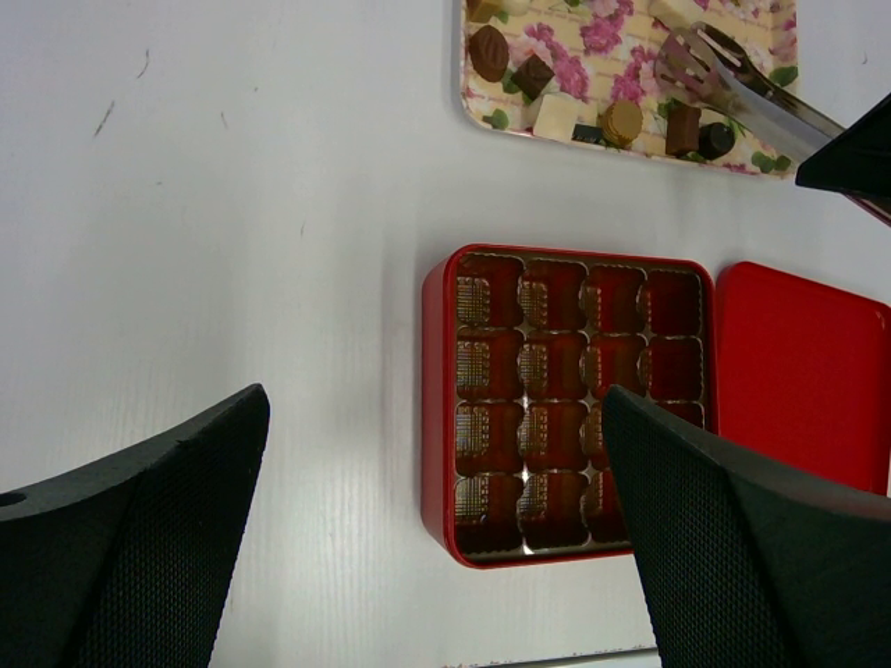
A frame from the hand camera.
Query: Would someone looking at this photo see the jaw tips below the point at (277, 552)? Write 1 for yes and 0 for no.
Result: 0
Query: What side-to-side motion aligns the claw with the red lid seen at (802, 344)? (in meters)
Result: right by 0.296
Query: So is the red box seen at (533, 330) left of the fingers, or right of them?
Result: right
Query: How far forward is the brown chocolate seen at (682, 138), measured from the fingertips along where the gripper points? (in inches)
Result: 11.6
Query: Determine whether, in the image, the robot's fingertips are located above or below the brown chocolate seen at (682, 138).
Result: below
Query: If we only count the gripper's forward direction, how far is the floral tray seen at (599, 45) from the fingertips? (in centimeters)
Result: 34.7
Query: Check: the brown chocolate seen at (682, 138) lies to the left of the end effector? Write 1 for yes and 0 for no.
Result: 0
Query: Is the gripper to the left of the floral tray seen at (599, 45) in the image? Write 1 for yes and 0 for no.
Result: 1
